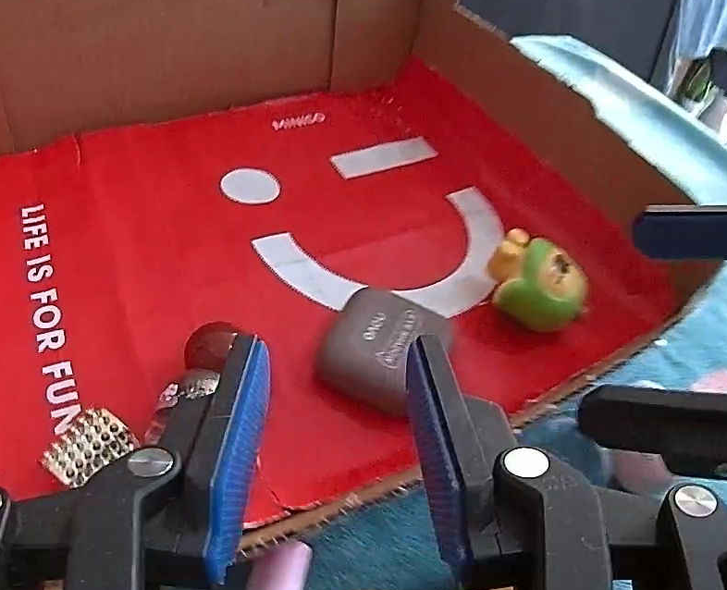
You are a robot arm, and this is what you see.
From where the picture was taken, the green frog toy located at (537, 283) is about 9.3 inches away.
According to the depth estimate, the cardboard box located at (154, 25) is 10.8 inches from the camera.
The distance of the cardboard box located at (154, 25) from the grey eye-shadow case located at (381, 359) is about 8.6 inches.
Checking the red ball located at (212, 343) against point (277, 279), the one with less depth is the red ball located at (212, 343).
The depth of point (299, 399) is 8.6 inches.
